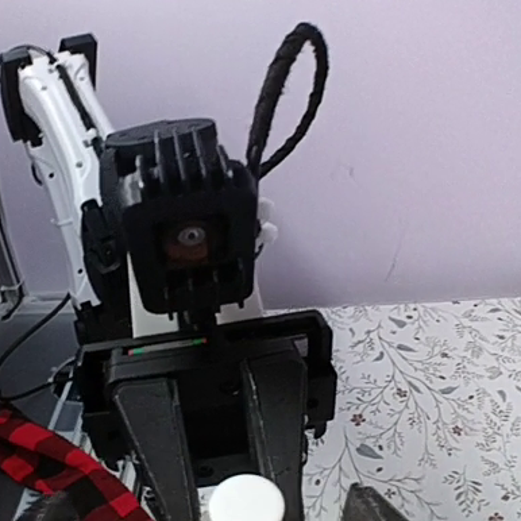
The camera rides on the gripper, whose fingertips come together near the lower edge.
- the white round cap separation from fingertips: 13 mm.
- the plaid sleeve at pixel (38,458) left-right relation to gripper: Left.
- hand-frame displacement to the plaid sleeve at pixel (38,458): 178 mm left, then 285 mm down, then 273 mm forward.
